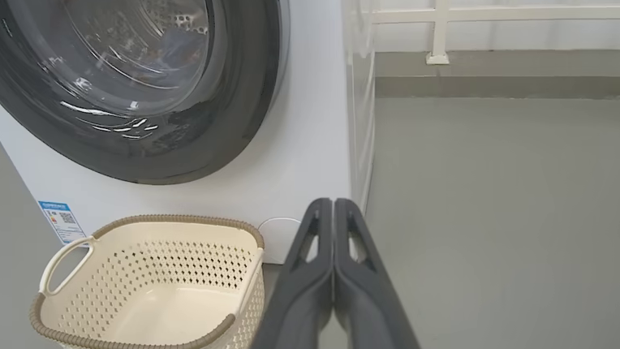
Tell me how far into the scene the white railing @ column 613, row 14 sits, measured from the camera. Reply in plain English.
The range from the camera to the white railing @ column 613, row 14 is 1.084 m.

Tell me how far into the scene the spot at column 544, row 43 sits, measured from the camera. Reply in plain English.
The range from the camera to the spot at column 544, row 43 is 1.249 m.

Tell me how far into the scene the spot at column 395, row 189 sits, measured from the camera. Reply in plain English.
The range from the camera to the spot at column 395, row 189 is 0.856 m.

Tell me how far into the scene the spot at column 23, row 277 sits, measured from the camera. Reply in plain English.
The range from the camera to the spot at column 23, row 277 is 0.745 m.

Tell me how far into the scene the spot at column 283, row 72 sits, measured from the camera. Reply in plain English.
The range from the camera to the spot at column 283, row 72 is 0.469 m.

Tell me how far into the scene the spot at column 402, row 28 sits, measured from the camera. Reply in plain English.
The range from the camera to the spot at column 402, row 28 is 1.216 m.

